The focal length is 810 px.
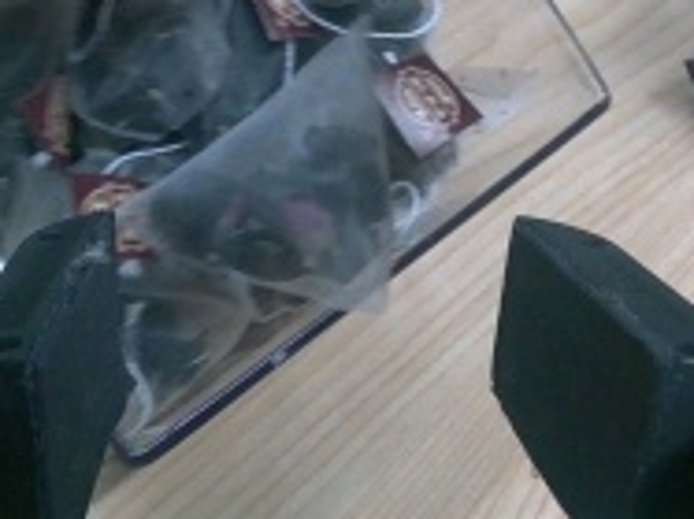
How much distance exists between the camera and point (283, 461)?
0.198 meters

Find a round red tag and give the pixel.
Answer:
(424, 101)

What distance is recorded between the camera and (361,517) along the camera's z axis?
0.193 metres

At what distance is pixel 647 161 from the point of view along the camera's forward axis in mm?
280

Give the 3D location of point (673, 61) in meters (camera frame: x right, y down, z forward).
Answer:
(0.118, -0.073, 0.314)

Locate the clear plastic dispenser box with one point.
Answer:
(517, 12)

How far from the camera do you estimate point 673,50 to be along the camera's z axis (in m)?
0.318

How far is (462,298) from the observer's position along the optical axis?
23.6 cm

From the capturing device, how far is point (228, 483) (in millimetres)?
193

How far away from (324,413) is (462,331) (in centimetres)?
4.7

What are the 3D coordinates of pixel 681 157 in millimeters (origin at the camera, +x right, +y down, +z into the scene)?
(109, -34, 284)

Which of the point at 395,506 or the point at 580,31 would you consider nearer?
the point at 395,506

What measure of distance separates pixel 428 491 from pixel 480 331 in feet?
0.165

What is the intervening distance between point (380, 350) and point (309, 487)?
1.72 inches

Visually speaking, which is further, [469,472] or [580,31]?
[580,31]

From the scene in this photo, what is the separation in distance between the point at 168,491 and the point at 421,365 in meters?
0.075

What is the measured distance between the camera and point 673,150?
0.285m

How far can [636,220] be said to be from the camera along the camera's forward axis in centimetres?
26.4
